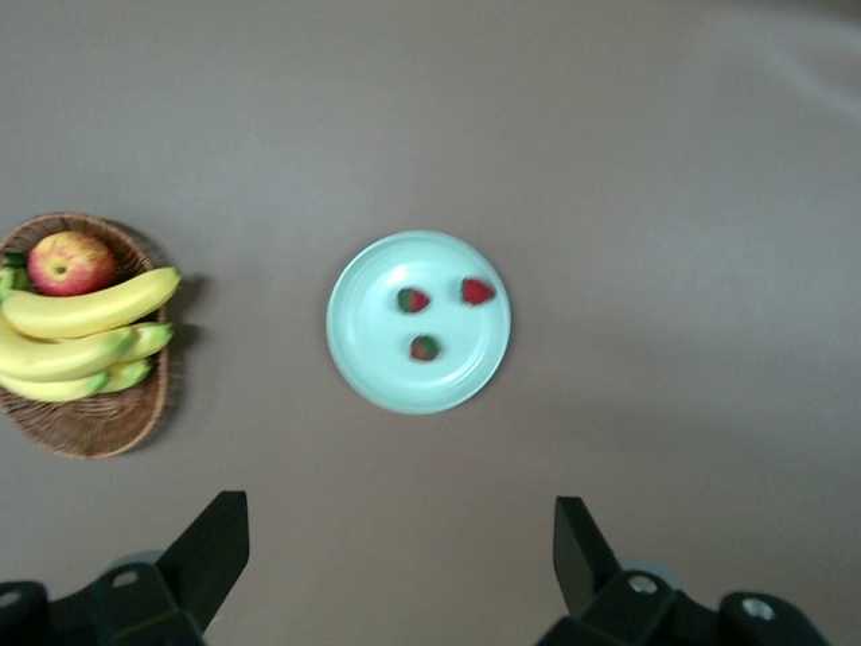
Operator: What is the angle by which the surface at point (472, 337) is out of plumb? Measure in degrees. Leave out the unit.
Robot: 84
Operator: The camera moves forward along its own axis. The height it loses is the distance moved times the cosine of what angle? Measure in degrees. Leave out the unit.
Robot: 7
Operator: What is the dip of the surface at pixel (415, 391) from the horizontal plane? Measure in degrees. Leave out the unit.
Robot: 27
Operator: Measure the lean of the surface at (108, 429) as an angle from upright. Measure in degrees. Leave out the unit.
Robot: 60
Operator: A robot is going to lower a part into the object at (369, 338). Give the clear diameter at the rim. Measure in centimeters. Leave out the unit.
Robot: 19
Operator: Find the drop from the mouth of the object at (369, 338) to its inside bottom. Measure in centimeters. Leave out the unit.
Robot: 2
